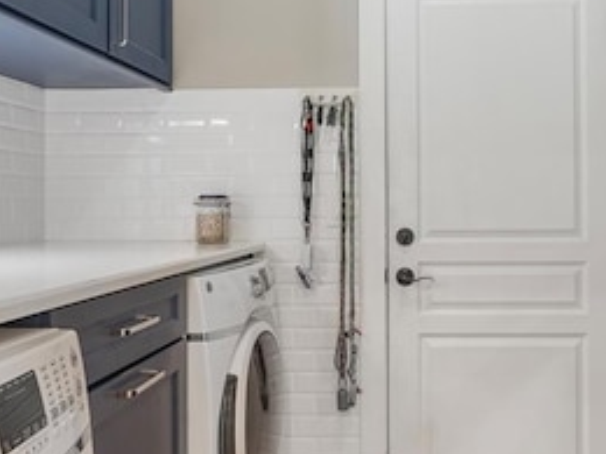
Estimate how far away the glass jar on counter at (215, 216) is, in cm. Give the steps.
Endpoints: (212, 193), (212, 245)
True span ≈ 16.9 cm
Span in pixels = 245 − 193 = 52 px
Focal length ≈ 710 px
Distance from the camera = focal length × true span ÷ span in pixels = 710 × 16.9 ÷ 52 = 230.7 cm
